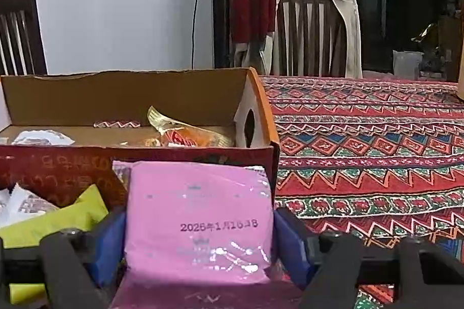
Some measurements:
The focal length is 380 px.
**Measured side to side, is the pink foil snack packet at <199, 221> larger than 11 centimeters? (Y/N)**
N.

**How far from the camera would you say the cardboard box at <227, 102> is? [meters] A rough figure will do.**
~0.44 meters.

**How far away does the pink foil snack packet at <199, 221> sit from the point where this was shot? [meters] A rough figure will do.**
~0.13 meters.

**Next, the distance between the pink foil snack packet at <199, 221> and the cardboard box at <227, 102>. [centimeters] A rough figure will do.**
~32 centimeters.

